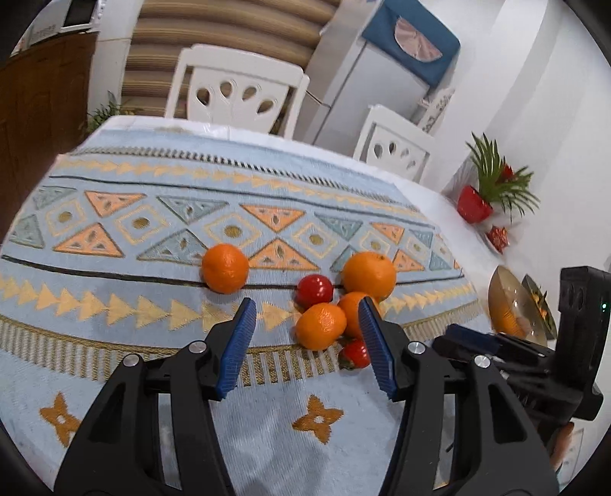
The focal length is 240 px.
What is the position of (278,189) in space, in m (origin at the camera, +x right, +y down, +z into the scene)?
(-0.037, -0.075, 0.317)

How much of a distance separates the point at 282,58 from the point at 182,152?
149.2cm

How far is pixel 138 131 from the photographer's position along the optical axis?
0.30 m

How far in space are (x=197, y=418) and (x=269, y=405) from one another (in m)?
0.12

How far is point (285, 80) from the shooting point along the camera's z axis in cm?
53.3

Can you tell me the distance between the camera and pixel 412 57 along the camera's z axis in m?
0.81

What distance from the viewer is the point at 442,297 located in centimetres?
32.2

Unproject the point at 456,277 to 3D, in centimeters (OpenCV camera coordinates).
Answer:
(28.9, 6.2, 38.2)

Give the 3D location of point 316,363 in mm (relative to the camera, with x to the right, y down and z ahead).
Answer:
(9, 101, 182)

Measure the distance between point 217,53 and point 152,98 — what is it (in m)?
1.26

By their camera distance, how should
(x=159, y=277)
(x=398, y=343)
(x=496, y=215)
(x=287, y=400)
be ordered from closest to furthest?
(x=398, y=343) → (x=287, y=400) → (x=159, y=277) → (x=496, y=215)

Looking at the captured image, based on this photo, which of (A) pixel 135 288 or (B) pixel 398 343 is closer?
(B) pixel 398 343

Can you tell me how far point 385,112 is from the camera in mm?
625

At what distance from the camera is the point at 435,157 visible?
0.84m

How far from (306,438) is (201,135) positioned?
0.47 m

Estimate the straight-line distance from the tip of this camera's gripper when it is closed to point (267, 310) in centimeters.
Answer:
7.8

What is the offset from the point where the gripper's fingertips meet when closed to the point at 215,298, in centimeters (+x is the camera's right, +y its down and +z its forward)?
(-7.5, 1.1, 5.4)

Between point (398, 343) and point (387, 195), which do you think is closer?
point (398, 343)

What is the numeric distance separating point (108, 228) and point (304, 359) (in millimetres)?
222

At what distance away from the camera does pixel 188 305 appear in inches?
6.63

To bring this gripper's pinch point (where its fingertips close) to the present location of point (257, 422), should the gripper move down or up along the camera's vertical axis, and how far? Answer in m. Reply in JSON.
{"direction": "down", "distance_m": 0.091}

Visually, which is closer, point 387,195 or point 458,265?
point 458,265

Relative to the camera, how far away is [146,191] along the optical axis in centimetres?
22.1

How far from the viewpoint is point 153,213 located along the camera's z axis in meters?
0.21

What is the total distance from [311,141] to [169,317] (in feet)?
3.81

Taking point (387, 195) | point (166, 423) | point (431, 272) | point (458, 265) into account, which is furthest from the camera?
point (387, 195)

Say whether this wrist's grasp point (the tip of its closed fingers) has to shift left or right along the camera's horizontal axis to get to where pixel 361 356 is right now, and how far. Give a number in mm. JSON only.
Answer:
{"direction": "right", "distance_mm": 47}
